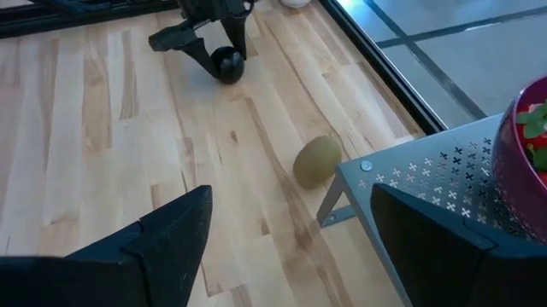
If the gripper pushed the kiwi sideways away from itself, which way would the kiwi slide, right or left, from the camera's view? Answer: right
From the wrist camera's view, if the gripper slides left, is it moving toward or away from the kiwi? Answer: away from
